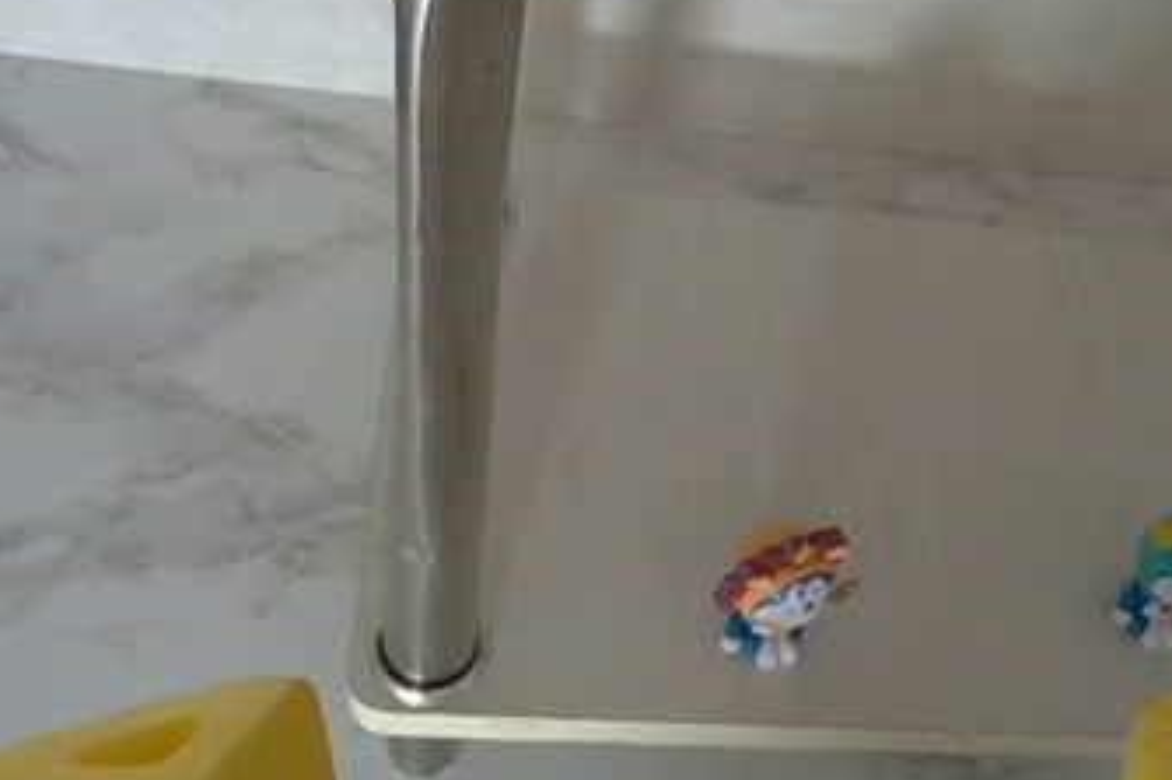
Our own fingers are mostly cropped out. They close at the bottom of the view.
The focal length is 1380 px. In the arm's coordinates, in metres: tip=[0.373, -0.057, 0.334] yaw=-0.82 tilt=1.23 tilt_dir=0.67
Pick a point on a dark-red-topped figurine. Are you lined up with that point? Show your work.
Dark-red-topped figurine: at (785, 589)
Spot straight below the gripper: below the picture
Offset right in the picture ~ 0.058 m
Offset up in the picture ~ 0.143 m
Picture right, in the arm's axes = (cos(yaw), sin(yaw)) = (cos(-0.82), sin(-0.82)) = (0.682, -0.731)
Picture up, in the arm's axes = (-sin(yaw), cos(yaw)) = (0.731, 0.682)
Move = offset right * picture right + offset up * picture up = 0.058 * (0.682, -0.731) + 0.143 * (0.731, 0.682) = (0.144, 0.055) m
New position = tip + move = (0.373, -0.057) + (0.144, 0.055) = (0.517, -0.002) m
Length of the move = sqrt(0.144**2 + 0.055**2) = 0.154 m
Lined up (within 0.02 m)? 0.154 >= 0.02, so no
